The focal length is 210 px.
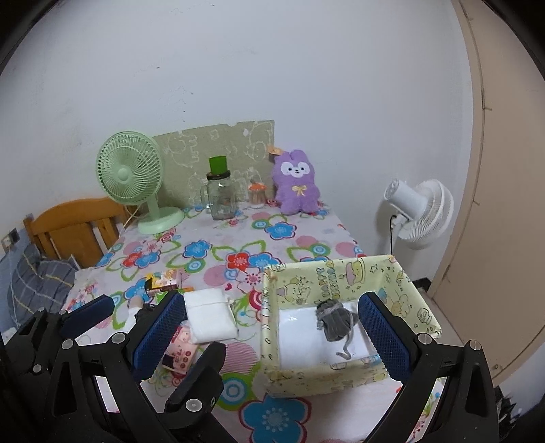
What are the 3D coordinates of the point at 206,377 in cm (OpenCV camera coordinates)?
(-3.1, 7.0, 8.1)

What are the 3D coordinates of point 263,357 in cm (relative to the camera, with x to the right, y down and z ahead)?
(-0.7, 11.3, 16.7)

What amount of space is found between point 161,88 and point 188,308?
694 millimetres

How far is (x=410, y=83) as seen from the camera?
21.58 inches

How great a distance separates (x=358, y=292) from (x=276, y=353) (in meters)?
0.17

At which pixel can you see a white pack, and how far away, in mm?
[300, 337], 274 mm

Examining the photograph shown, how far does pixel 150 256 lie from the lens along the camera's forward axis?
0.48m

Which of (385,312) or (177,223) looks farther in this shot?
(177,223)

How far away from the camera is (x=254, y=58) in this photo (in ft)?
1.66

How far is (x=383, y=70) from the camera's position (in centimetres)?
52.9

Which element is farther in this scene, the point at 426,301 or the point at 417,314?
the point at 426,301

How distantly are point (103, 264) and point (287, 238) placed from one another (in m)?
0.52

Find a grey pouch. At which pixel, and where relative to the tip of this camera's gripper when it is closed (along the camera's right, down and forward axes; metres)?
[332,322], offset (0.083, 0.085, 0.131)

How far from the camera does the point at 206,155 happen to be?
66.3 centimetres

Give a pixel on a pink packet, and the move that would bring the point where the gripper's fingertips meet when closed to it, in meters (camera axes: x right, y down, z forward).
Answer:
(179, 351), offset (-0.134, 0.135, 0.121)

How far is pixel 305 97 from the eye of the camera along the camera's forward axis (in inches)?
23.33

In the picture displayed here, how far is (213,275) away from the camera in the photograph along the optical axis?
41.4cm

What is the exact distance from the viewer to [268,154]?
68.6 cm

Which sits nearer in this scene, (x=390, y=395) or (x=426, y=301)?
(x=390, y=395)

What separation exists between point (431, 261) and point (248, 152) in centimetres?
125.8
